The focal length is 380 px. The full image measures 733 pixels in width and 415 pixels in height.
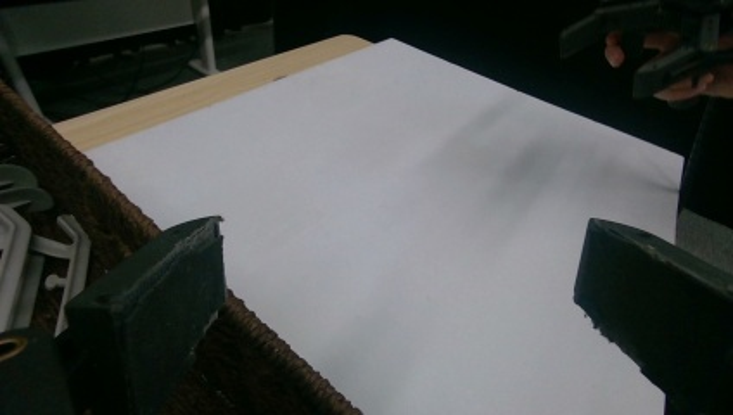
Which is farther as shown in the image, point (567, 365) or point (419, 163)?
point (419, 163)

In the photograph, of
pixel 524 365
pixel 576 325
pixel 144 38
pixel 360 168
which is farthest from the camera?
pixel 144 38

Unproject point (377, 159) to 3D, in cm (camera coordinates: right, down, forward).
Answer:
(1.4, -5.2, 41.4)

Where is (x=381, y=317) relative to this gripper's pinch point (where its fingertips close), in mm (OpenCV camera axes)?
(1, 74, 159)

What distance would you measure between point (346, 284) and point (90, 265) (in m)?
0.175

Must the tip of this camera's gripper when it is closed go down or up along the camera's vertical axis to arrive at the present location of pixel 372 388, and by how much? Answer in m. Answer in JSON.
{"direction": "down", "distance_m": 0.108}

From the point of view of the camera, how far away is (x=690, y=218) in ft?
4.789

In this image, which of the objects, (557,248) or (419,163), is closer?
(557,248)

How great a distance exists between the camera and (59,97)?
4.942 ft

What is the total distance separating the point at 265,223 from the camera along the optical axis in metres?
0.322

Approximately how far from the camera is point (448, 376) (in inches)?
9.71

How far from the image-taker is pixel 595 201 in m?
0.417

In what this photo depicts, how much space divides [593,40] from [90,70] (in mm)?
2048

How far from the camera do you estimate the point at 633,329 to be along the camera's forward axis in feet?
0.246

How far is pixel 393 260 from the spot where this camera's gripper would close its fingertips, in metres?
0.203

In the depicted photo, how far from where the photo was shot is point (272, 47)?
2169 millimetres

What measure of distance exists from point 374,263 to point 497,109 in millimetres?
357

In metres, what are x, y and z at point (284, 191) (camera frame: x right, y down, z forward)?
(-0.076, -0.015, 0.354)

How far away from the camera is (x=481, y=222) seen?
0.363m

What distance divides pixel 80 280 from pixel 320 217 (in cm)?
17.8

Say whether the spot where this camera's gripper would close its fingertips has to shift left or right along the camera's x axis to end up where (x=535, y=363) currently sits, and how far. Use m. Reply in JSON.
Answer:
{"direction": "right", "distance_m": 0.109}

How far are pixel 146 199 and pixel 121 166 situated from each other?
5.5cm

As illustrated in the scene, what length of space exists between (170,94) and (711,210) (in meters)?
1.821

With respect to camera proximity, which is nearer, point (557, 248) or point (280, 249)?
point (280, 249)

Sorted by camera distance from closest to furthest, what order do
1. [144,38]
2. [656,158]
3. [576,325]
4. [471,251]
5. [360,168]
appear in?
[576,325] < [471,251] < [360,168] < [656,158] < [144,38]

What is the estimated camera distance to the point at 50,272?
0.800 feet

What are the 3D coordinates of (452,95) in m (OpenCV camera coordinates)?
(0.131, -0.166, 0.561)
